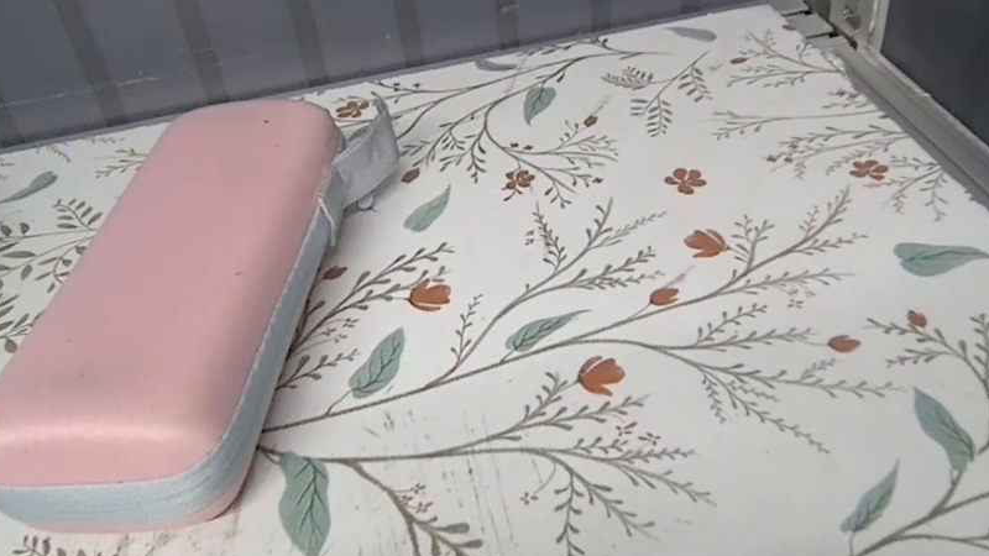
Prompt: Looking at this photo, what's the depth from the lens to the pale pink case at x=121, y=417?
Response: Around 22.4 cm

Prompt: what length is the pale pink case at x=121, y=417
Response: Around 17.3 cm

